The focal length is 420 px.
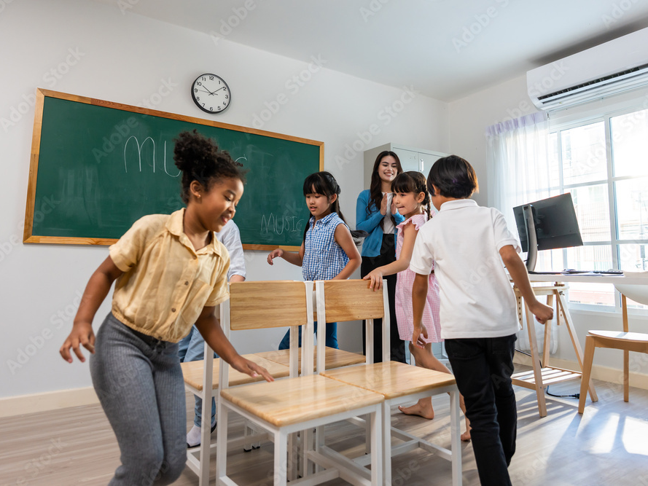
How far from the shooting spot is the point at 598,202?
11.7ft

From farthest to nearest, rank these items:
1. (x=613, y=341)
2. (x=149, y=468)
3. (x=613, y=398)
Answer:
(x=613, y=398) → (x=613, y=341) → (x=149, y=468)

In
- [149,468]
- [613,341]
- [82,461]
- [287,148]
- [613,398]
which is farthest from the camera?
[287,148]

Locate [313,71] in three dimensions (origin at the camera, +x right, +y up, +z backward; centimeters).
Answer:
(-9, 154, -377)

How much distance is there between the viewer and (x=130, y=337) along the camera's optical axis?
1.03 m

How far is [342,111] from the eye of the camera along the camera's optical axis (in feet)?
12.9

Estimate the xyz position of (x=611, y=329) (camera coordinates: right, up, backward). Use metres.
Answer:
(2.31, -0.70, -3.35)

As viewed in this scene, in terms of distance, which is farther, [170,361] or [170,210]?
[170,210]

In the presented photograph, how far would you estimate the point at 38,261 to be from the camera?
2601 mm

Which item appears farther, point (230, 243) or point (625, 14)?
point (625, 14)

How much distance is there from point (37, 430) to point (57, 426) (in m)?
0.09

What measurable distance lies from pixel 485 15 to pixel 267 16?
159cm

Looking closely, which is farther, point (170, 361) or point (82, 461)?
point (82, 461)

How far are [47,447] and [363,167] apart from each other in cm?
316

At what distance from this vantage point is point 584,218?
3.64 meters

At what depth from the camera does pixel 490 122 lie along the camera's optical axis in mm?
4318

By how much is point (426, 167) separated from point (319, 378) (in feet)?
9.93

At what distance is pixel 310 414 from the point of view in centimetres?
114

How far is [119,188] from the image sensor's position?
9.33ft

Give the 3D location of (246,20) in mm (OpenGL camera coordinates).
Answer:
(-570, 1631, -3062)

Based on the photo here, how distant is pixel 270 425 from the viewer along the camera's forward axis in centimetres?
113

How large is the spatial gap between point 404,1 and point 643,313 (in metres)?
2.90

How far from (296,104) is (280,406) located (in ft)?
9.73
